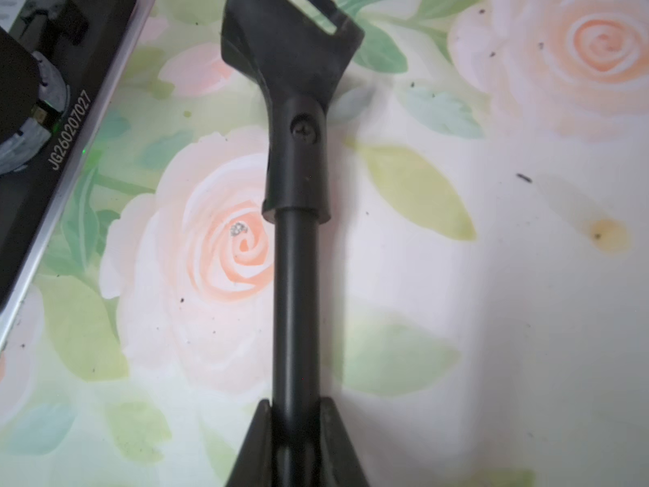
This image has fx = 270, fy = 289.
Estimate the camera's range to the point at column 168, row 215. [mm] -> roughly 124 mm
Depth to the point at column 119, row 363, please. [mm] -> roughly 105 mm
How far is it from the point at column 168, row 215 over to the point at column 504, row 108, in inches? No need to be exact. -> roughly 6 in
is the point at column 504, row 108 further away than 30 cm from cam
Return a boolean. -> false
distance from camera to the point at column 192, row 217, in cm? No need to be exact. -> roughly 12 cm
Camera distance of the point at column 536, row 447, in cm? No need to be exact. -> roughly 9 cm
